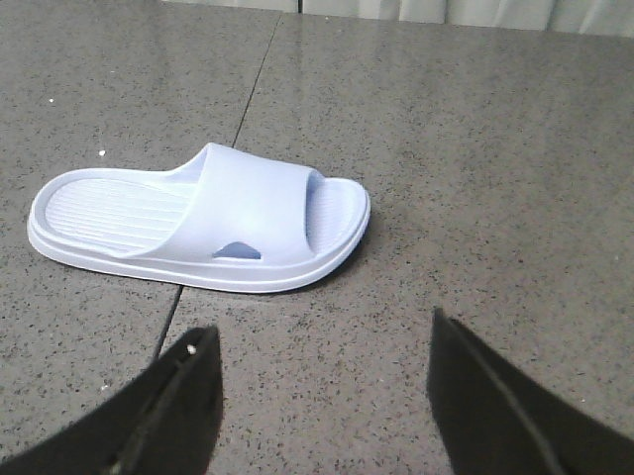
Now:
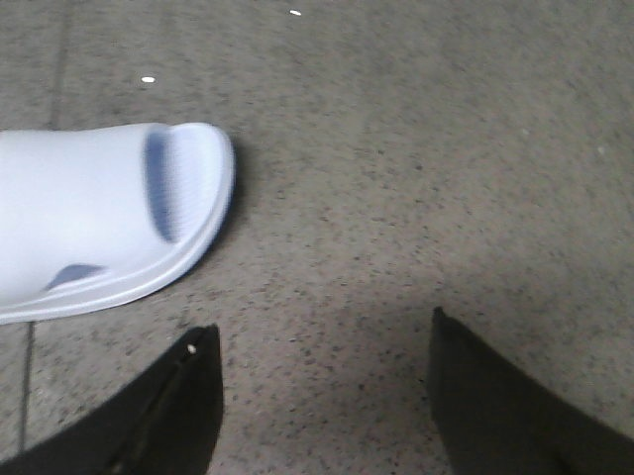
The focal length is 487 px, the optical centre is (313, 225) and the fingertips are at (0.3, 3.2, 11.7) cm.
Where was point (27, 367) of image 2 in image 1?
[169, 318]
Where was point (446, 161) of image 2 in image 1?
[546, 263]
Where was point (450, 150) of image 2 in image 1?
[548, 256]
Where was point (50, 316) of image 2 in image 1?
[199, 284]
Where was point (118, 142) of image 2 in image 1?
[290, 172]
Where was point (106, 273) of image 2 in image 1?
[259, 259]
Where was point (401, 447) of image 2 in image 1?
out of view
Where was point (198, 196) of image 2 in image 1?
[338, 227]
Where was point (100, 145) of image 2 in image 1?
[278, 170]
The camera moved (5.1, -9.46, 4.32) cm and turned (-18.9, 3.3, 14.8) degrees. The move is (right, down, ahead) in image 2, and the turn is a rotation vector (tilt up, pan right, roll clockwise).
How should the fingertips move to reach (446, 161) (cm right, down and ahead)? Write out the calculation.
Match in image 1: (546, 263)
Lens distortion: small
With the camera's turn undone = (546, 263) rotated by (18.9, -3.3, -14.8) degrees = (504, 43)
Disparity in y = 43 - 161 = -118 px
Pixels from centre = 43 - 225 = -182 px
Depth = (focal length * move down - pixels from centre * move ahead) / disparity = (487 * (-9.46) - (-182) * 4.32) / (-118) = (-4607.02 - (-786.24)) / (-118) = -3820.78 / (-118) = 32.4 cm
Right of the camera = (x - centre x) * depth / focal length = (446 - 313) * 32.4 / 487 = 8.8 cm
Down from the camera = (y - centre y) * depth / focal length = (161 - 225) * 32.4 / 487 = -4.3 cm
From the fingertips = (right, down, depth) - fingertips = (8.8, -4.3, 32.4) - (0.3, 3.2, 11.7) = (8.5, -7.5, 20.7) cm
Between the fingers? no
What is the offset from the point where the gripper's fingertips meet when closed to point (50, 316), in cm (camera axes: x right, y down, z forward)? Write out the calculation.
Match in image 1: (199, 284)
Lens distortion: small
With the camera's turn undone = (199, 284) rotated by (18.9, -3.3, -14.8) degrees = (167, 155)
Disparity in y = 155 - 316 = -161 px
Pixels from centre = 155 - 225 = -70 px
Depth = (focal length * move down - pixels from centre * move ahead) / disparity = (487 * (-9.46) - (-70) * 4.32) / (-161) = (-4607.02 - (-302.4)) / (-161) = -4304.62 / (-161) = 26.7 cm
Right of the camera = (x - centre x) * depth / focal length = (50 - 313) * 26.7 / 487 = -14.4 cm
Down from the camera = (y - centre y) * depth / focal length = (316 - 225) * 26.7 / 487 = 5.0 cm
From the fingertips = (right, down, depth) - fingertips = (-14.4, 5.0, 26.7) - (0.3, 3.2, 11.7) = (-14.7, 1.8, 15.0) cm
Between the fingers? no
